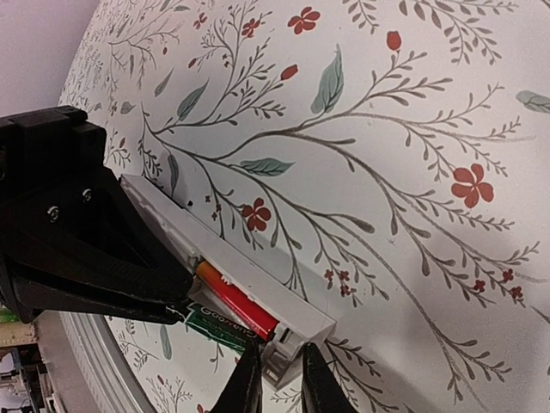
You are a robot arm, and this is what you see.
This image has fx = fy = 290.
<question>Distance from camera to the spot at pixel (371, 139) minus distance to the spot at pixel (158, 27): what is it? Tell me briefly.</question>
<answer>Roughly -0.112 meters.</answer>
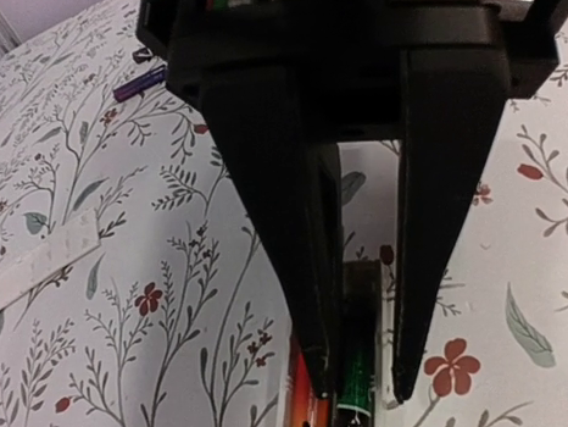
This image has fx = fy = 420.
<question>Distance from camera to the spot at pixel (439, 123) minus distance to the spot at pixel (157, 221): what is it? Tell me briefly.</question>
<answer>Roughly -0.123 meters.</answer>
